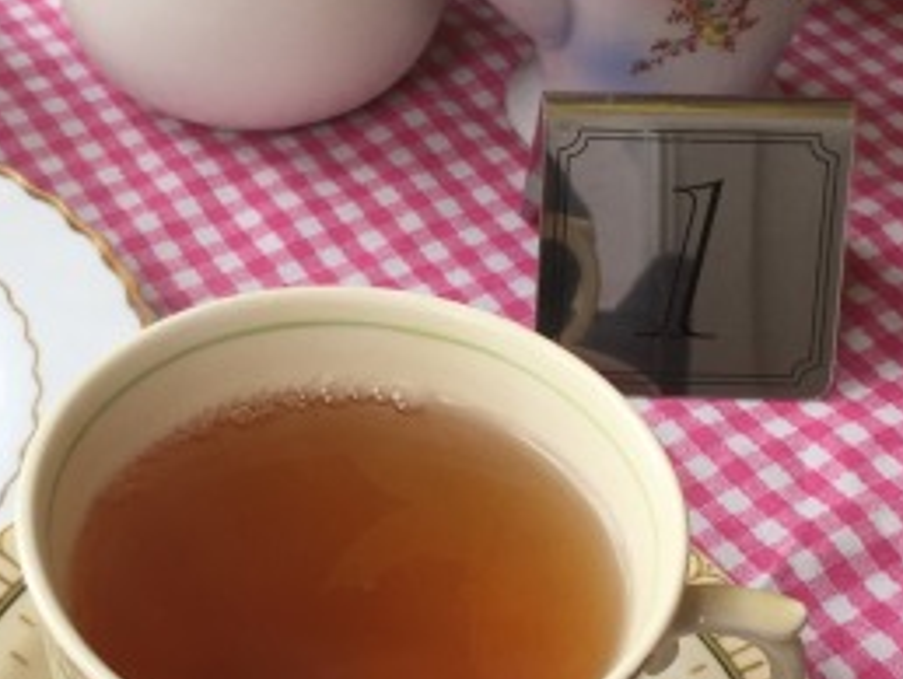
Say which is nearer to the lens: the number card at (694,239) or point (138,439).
Point (138,439).

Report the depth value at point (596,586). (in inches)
It's roughly 19.0 inches from the lens.

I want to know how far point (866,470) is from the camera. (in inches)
Point (866,470) sits about 22.7 inches away.

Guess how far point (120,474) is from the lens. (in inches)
That's 19.1 inches.

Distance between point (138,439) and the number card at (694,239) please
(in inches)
They're about 5.4 inches apart.

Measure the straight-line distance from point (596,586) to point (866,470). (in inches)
Roughly 4.4 inches in a straight line.

